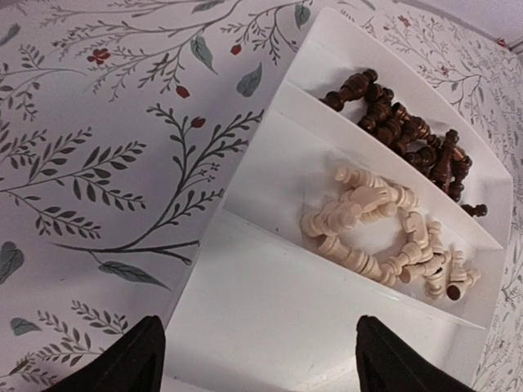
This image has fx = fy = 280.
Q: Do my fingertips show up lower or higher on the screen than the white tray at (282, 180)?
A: Lower
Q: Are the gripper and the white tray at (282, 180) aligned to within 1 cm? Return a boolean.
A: False
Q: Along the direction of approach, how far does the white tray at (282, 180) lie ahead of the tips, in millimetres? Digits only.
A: 97
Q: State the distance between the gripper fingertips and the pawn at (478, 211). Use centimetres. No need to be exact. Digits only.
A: 23
